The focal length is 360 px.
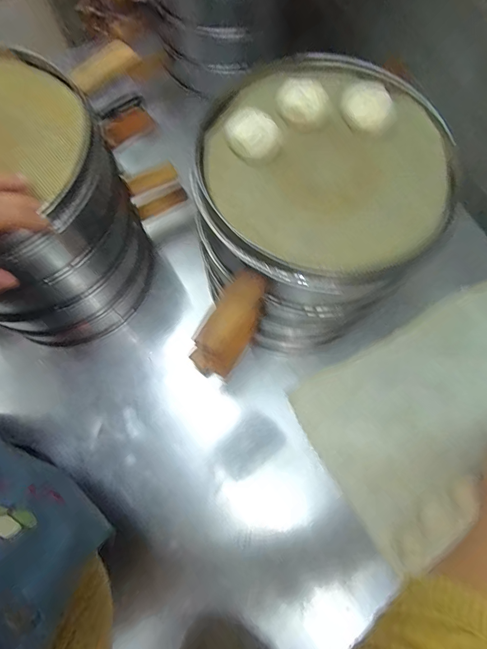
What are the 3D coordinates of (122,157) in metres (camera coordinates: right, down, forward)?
(-0.206, -0.284, 0.613)

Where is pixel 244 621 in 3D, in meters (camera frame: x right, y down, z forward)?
(0.001, 0.352, 0.432)

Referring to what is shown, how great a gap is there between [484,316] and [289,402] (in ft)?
1.05

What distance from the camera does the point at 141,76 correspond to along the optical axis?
63.5cm

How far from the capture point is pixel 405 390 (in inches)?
19.86

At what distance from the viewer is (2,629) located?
17.0cm

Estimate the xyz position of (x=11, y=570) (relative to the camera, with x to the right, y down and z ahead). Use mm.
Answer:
(-130, 138, 205)

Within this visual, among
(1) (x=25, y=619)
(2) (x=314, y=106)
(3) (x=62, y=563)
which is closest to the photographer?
(1) (x=25, y=619)

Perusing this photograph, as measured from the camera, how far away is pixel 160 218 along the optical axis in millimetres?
545

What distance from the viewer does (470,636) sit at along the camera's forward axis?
0.25 m

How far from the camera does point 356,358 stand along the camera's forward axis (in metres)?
0.51

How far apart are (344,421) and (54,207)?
0.42 meters

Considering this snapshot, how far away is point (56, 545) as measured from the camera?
24.0cm

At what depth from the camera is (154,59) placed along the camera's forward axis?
0.61m

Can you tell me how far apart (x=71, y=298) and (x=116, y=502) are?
0.27 meters

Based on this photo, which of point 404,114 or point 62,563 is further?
point 404,114

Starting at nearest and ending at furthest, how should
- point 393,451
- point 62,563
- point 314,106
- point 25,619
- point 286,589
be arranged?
1. point 25,619
2. point 62,563
3. point 314,106
4. point 286,589
5. point 393,451

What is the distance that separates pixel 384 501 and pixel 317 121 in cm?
44.4

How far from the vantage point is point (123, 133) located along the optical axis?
1.448 feet

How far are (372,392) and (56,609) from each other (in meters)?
0.42

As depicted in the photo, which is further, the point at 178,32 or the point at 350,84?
the point at 178,32

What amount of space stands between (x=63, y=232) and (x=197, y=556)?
0.42 meters
